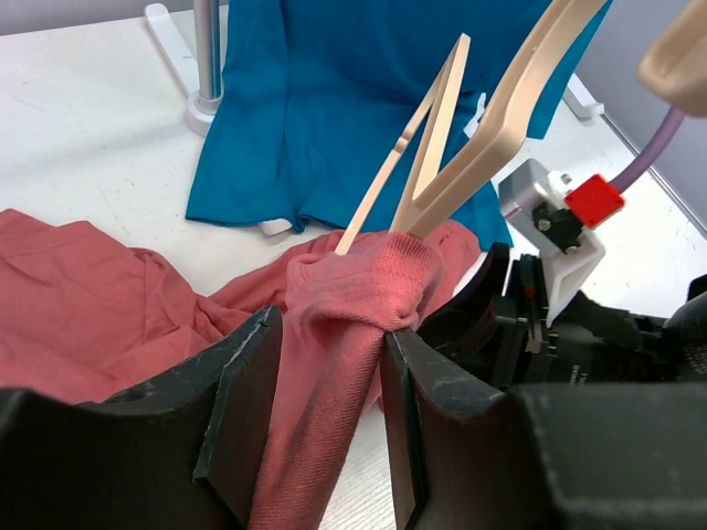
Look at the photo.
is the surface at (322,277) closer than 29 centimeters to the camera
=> yes
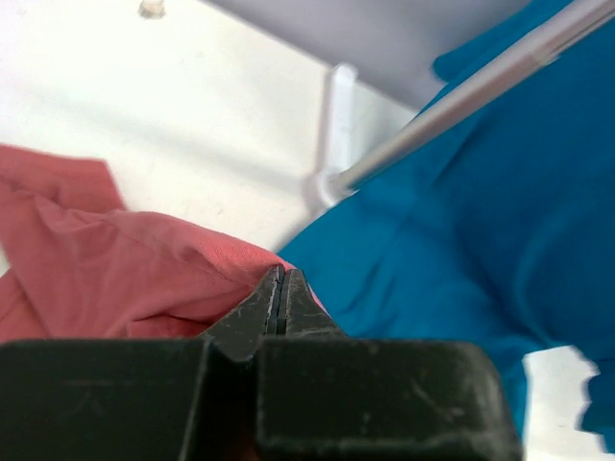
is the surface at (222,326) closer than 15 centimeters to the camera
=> yes
